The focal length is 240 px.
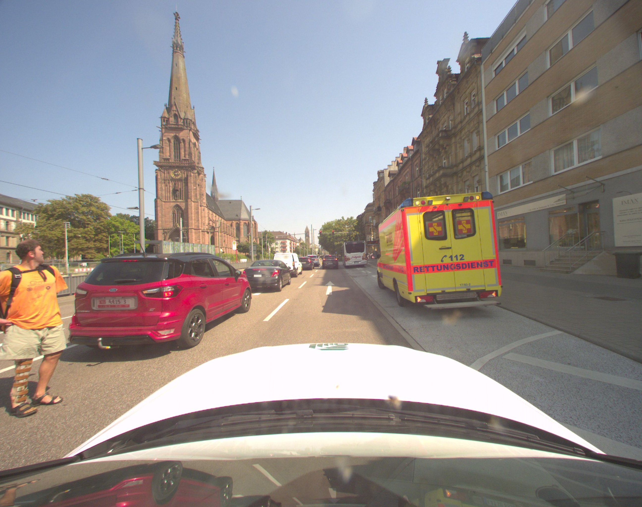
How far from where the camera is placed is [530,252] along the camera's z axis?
620 inches

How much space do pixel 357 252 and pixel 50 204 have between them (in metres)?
75.5

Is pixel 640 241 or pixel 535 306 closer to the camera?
pixel 535 306

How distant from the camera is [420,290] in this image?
555 cm

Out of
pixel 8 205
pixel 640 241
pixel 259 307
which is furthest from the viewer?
pixel 8 205

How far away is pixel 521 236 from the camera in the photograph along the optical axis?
19541 millimetres

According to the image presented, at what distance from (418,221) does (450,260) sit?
3.87 m

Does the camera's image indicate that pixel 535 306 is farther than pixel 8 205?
No

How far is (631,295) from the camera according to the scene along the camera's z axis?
6.63 meters

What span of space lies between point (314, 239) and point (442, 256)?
232 ft

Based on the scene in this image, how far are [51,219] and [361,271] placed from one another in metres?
76.0

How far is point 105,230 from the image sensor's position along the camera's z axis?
60.1 m

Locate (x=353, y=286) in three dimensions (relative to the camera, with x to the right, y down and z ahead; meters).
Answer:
(1.39, 1.66, 11.88)

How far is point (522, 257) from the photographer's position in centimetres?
1646

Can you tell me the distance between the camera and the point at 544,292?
24.7ft

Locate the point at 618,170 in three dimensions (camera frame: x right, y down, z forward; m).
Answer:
(13.26, -3.67, 10.88)

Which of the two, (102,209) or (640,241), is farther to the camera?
(102,209)

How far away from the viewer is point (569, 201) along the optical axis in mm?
13183

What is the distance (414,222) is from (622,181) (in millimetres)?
10260

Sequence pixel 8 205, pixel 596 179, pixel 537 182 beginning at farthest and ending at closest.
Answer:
pixel 8 205 > pixel 537 182 > pixel 596 179

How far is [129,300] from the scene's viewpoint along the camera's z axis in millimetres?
3557

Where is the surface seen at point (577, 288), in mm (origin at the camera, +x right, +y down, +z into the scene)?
(8479, 1202, 8094)

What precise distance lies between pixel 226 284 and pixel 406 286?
13.6 feet
